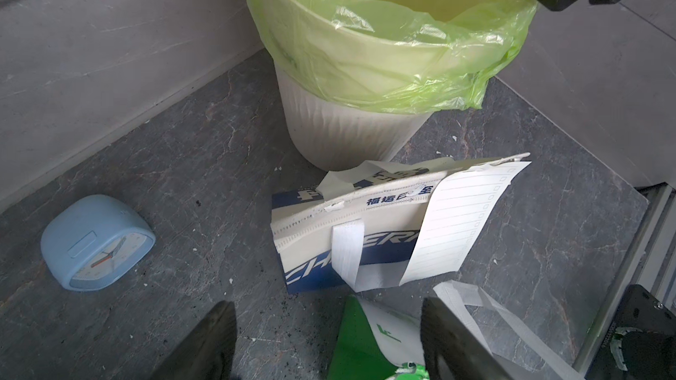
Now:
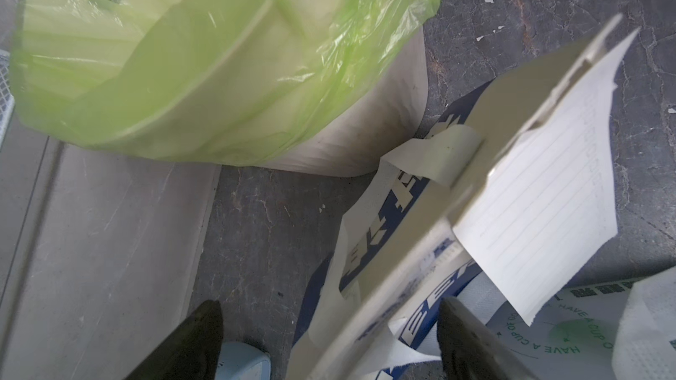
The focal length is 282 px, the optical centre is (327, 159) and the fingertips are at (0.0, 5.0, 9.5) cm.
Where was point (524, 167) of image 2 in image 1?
[466, 185]
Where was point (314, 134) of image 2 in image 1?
[367, 110]
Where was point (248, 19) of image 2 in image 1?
[429, 42]
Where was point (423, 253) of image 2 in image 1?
[420, 183]
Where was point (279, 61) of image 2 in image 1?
[414, 65]
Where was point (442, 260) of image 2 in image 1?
[418, 199]
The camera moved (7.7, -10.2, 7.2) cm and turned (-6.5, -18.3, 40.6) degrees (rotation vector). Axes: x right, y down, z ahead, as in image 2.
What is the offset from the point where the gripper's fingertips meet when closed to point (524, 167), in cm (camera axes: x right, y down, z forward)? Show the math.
Same point in image 1: (466, 185)
Lens distortion: small
Without the rotation = (466, 185) rotated by (6.5, 18.3, -40.6) degrees = (565, -1)
Shift in y = -1 − 167 = -168 px
Pixels from centre = -1 − 159 = -160 px
Depth = (focal length × move down − pixels from centre × move ahead) ÷ shift = (282 × (-10.2) − (-160) × 7.2) ÷ (-168) = (-2876.4 − (-1152)) ÷ (-168) = -1724.4 ÷ (-168) = 10.3 cm
Right of the camera = (x − centre x) × depth ÷ focal length = (524 − 327) × 10.3 ÷ 282 = 7.2 cm
Down from the camera = (y − centre y) × depth ÷ focal length = (167 − 159) × 10.3 ÷ 282 = 0.3 cm
Offset = (right, down, depth) − fingertips = (7.2, 0.3, 10.3) − (0.0, 5.0, 9.5) = (7.2, -4.7, 0.8) cm
Between the fingers? no
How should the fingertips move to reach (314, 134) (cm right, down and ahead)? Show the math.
Same point in image 1: (367, 110)
Lens distortion: small
Without the rotation = (367, 110) rotated by (6.5, 18.3, -40.6) degrees = (401, 25)
Shift in y = 25 − 134 = -109 px
Pixels from centre = 25 − 159 = -134 px
Depth = (focal length × move down − pixels from centre × move ahead) ÷ shift = (282 × (-10.2) − (-134) × 7.2) ÷ (-109) = (-2876.4 − (-964.8)) ÷ (-109) = -1911.6 ÷ (-109) = 17.5 cm
Right of the camera = (x − centre x) × depth ÷ focal length = (314 − 327) × 17.5 ÷ 282 = -0.8 cm
Down from the camera = (y − centre y) × depth ÷ focal length = (134 − 159) × 17.5 ÷ 282 = -1.6 cm
Offset = (right, down, depth) − fingertips = (-0.8, -1.6, 17.5) − (0.0, 5.0, 9.5) = (-0.8, -6.6, 8.0) cm
Between the fingers? no
